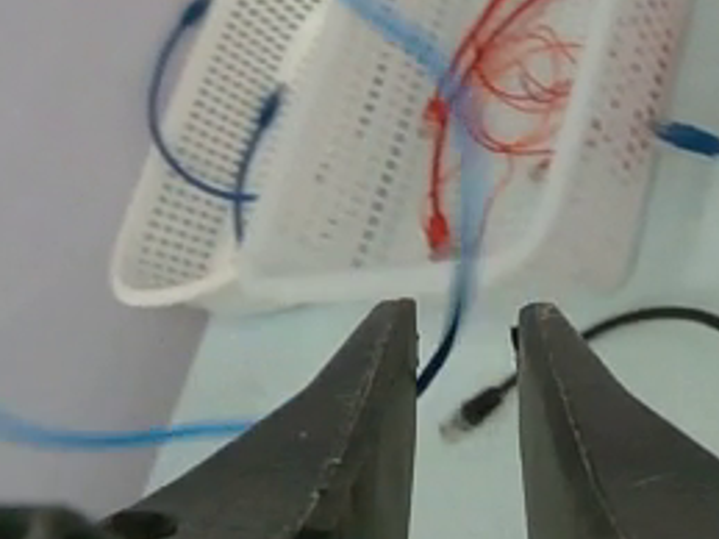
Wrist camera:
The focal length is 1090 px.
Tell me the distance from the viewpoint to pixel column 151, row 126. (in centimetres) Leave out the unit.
93.3
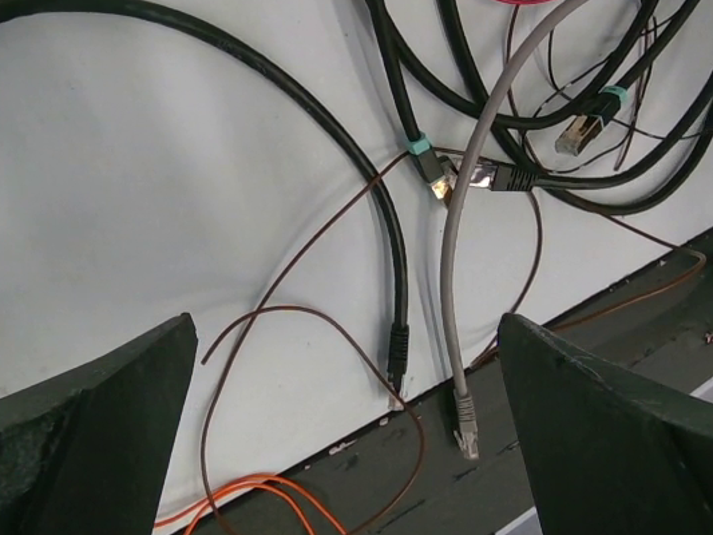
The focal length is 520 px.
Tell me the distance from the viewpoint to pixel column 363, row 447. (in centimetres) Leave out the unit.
26.8
